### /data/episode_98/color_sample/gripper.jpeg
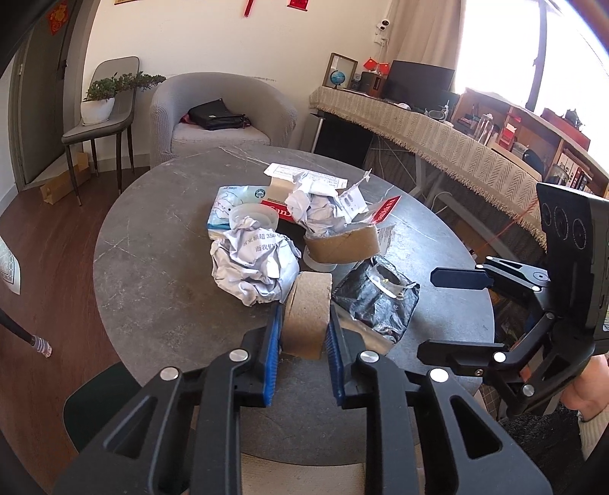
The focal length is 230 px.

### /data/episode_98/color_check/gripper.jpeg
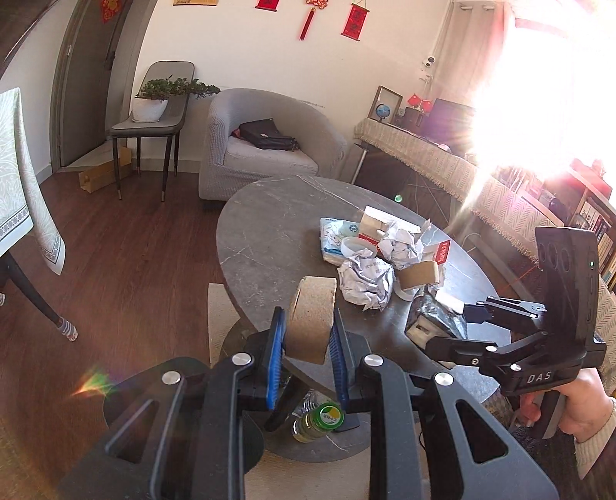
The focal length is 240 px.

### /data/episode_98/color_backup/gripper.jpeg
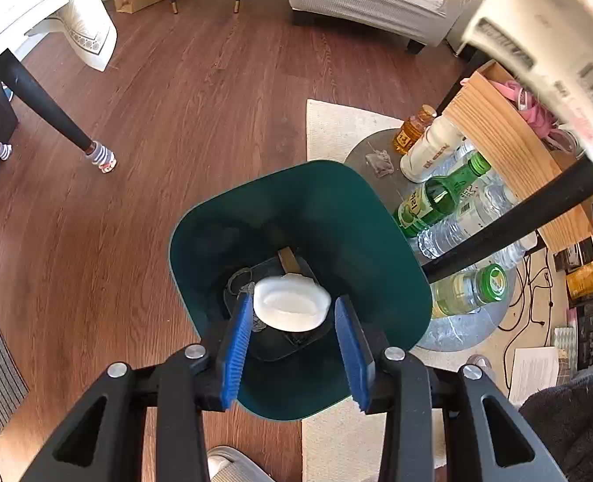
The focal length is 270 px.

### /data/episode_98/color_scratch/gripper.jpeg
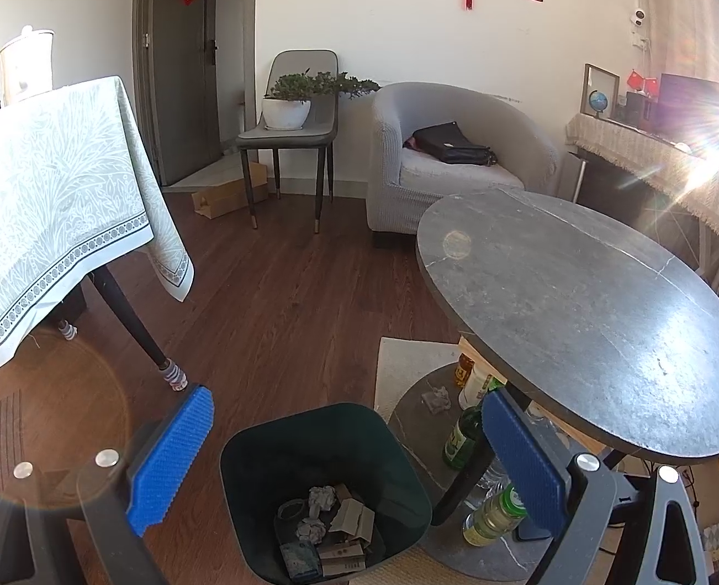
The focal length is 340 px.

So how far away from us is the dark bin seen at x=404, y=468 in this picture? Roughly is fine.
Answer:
15 inches.
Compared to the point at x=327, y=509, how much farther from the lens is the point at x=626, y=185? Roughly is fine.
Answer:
30 inches.
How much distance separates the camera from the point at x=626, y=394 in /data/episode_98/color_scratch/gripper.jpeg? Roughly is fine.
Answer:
7 inches.
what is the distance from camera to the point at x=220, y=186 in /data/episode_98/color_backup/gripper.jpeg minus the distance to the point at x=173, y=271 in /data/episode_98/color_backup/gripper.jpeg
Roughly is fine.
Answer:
14 inches.
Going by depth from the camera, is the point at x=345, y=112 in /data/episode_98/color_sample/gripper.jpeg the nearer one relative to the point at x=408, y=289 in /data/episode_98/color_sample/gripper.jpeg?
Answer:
No.
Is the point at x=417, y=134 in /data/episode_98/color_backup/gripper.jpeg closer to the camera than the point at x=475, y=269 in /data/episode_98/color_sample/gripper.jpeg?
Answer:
No.
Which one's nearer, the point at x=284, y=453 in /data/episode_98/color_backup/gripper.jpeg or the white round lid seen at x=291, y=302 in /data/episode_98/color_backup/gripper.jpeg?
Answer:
The white round lid seen at x=291, y=302 in /data/episode_98/color_backup/gripper.jpeg.
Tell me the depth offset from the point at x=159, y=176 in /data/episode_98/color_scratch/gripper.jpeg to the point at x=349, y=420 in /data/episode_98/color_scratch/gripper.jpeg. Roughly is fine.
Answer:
-60 inches.
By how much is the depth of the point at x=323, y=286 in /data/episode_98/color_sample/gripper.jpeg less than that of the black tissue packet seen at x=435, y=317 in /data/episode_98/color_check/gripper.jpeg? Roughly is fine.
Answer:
1 inch.
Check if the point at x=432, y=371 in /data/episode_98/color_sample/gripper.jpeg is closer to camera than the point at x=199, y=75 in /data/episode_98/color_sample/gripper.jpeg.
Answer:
Yes.
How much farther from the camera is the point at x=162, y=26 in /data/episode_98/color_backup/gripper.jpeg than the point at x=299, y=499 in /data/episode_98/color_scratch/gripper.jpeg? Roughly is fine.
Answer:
8 inches.
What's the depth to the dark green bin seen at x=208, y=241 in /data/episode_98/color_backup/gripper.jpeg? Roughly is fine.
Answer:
12 inches.
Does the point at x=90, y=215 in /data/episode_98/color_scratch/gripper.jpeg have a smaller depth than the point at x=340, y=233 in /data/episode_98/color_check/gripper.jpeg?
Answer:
No.
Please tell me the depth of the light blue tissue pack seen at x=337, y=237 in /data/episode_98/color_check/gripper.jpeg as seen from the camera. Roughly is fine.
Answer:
11 inches.
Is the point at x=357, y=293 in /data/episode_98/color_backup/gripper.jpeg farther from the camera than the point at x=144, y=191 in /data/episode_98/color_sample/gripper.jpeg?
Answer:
Yes.
